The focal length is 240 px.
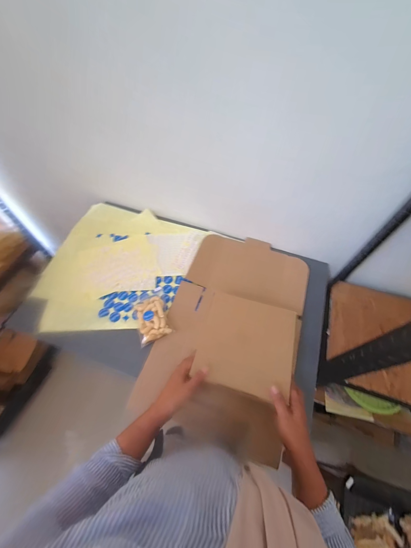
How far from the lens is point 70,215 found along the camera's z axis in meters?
1.476

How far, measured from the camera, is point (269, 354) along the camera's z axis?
58.3 centimetres

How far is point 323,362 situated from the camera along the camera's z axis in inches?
24.78

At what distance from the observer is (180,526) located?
22.5 cm

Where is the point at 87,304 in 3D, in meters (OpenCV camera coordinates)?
(-0.331, 0.085, 0.667)

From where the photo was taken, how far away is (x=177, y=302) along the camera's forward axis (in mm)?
671

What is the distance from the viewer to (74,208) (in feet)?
4.837

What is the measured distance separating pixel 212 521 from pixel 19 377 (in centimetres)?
132.3

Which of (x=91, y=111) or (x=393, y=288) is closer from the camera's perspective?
(x=393, y=288)

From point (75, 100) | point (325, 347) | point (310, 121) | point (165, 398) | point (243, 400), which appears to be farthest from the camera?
point (75, 100)

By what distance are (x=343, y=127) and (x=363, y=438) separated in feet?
4.287

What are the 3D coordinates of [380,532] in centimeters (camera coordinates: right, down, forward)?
(50.1, 74.1, 68.7)

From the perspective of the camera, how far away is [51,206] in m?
1.398

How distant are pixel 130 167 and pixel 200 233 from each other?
98.3cm

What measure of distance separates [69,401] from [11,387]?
353 millimetres

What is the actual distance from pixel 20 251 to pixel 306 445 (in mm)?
1179

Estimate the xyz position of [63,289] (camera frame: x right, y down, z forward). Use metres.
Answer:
(-0.409, 0.045, 0.686)

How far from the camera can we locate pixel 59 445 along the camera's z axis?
1.380m

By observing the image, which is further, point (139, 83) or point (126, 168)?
point (126, 168)

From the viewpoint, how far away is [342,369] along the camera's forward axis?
60.1 cm

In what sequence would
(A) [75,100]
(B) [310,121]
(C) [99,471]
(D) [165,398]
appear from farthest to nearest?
(A) [75,100]
(B) [310,121]
(D) [165,398]
(C) [99,471]

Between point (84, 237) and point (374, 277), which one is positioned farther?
point (84, 237)

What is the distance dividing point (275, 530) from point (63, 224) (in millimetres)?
1663
